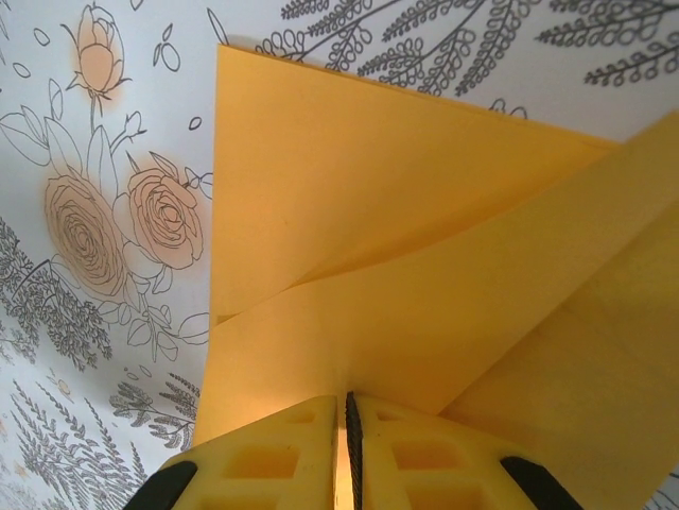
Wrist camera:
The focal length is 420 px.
Question: Depth estimate for the surface at column 20, row 201, please.
Answer: Maybe 13.7 centimetres.

Question: Depth estimate for the surface at column 645, row 418, please.
Answer: Maybe 6.2 centimetres.

Question: Depth estimate for the paper at column 371, row 213, please.
Answer: Maybe 7.3 centimetres.

Question: Depth estimate for the surface at column 280, row 65, please.
Answer: Maybe 7.2 centimetres.

Question: Depth estimate for the surface at column 306, row 286, please.
Answer: Maybe 8.6 centimetres.

Question: Depth estimate for the surface at column 35, row 230, please.
Answer: Maybe 13.9 centimetres.

Question: Which is the far one, the surface at column 240, row 122 or the surface at column 55, row 402?
Answer: That's the surface at column 55, row 402.

Question: What is the direct line distance between the paper at column 371, row 213 and the surface at column 55, row 402?
Answer: Just about 19.5 centimetres.

